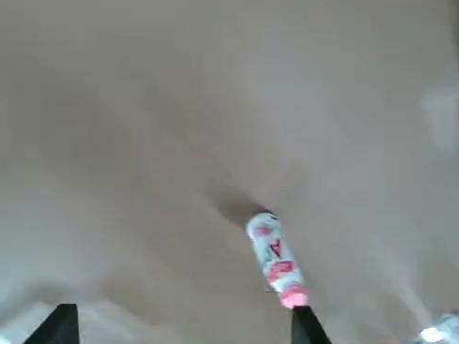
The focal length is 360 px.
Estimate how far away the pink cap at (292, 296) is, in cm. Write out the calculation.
Physical span ~ 4.5 cm
Edges: (281, 299), (307, 293)
Span in the image = sqrt((307 - 281)**2 + (299 - 293)**2) = 27 px
Distance from the camera = focal length * physical span / span in the image = 360 * 4.5 / 27 = 60.0 cm
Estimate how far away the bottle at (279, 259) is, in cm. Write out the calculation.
Physical span ~ 5.8 cm
Edges: (261, 267), (292, 255)
Span in the image = sqrt((292 - 261)**2 + (267 - 255)**2) = 33 px
Distance from the camera = focal length * physical span / span in the image = 360 * 5.8 / 33 = 63.3 cm
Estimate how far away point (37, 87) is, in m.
0.530
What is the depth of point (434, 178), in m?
0.756
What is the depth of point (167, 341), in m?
0.951
